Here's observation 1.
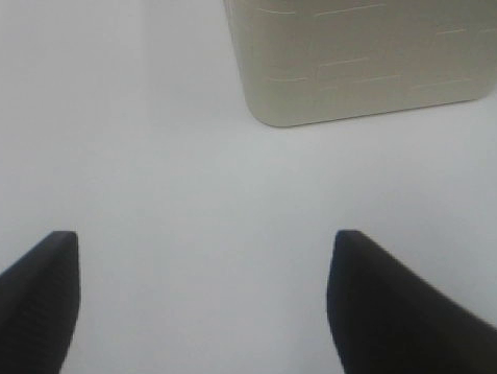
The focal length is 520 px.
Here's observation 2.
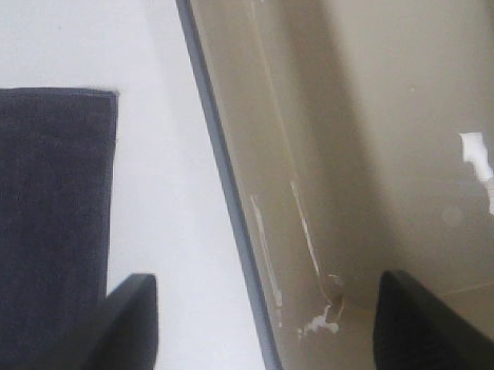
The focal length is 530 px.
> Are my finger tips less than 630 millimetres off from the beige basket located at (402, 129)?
yes
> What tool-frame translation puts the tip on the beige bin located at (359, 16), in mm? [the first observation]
right by 106 / up by 21 / forward by 240
